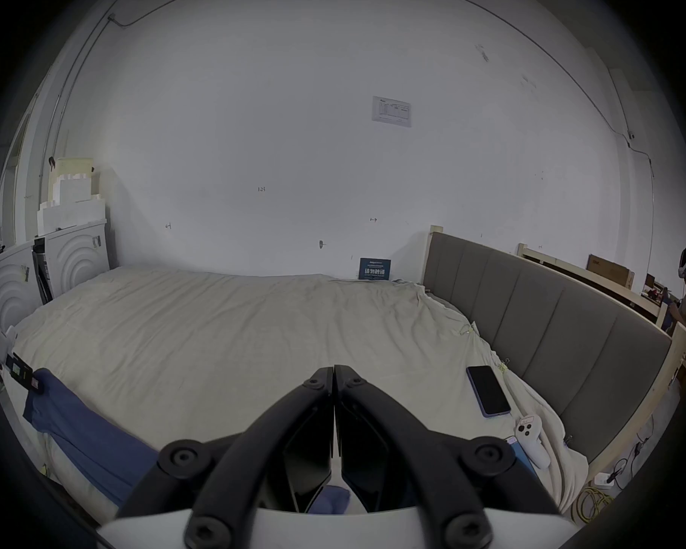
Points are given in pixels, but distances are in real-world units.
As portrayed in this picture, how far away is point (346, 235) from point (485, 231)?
0.918 m

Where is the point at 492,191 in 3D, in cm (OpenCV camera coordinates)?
(97.4, -54.0, 111.0)

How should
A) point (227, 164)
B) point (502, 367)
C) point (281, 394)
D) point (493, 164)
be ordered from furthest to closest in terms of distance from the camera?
1. point (493, 164)
2. point (227, 164)
3. point (502, 367)
4. point (281, 394)

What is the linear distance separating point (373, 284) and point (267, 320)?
612 mm

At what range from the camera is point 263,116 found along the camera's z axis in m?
0.898

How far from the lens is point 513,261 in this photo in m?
0.503

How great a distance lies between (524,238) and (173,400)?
2.022 m

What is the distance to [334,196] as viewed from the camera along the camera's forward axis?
1.076 meters

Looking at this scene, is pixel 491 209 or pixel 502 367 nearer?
pixel 502 367

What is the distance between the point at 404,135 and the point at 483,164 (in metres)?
0.557

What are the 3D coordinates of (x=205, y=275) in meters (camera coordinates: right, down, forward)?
(-0.747, 0.005, 1.017)

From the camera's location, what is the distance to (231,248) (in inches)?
43.58

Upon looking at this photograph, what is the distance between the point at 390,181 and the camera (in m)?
1.071

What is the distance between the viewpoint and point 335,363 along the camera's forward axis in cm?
50.6

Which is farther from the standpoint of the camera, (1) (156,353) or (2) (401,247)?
(2) (401,247)

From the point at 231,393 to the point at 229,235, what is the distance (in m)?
0.948

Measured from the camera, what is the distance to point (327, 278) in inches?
44.74

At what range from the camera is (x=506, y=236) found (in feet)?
3.971

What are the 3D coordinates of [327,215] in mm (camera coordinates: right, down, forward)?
(-79, -310, 1103)

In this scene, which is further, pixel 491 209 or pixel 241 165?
pixel 491 209

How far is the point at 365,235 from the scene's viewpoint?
3.773 ft

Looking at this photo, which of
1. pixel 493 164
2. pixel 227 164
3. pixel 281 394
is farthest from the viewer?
pixel 493 164

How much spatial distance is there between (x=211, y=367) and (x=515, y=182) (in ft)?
6.159
